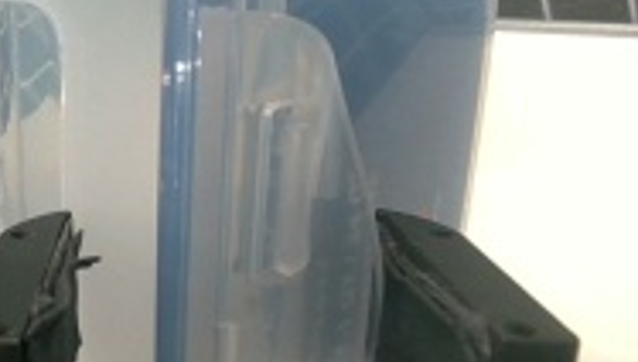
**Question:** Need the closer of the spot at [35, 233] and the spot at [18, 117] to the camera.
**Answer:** Of the spot at [35, 233] and the spot at [18, 117], the camera is closer to the spot at [35, 233].

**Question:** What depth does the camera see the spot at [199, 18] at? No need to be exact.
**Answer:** The spot at [199, 18] lies at roughly 0.08 m from the camera.

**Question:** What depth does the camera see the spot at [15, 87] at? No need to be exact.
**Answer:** The picture puts the spot at [15, 87] at a depth of 0.14 m.

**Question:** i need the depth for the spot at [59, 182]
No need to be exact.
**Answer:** The depth of the spot at [59, 182] is 0.13 m.

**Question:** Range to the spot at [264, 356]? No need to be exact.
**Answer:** Measured from the camera, the spot at [264, 356] is 0.09 m away.

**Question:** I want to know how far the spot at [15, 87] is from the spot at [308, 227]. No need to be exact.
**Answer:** The spot at [308, 227] lies at a distance from the spot at [15, 87] of about 0.08 m.

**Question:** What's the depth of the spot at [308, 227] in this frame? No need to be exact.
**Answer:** The depth of the spot at [308, 227] is 0.09 m.

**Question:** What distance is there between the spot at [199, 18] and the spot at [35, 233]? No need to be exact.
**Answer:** The spot at [35, 233] lies at a distance from the spot at [199, 18] of about 0.03 m.

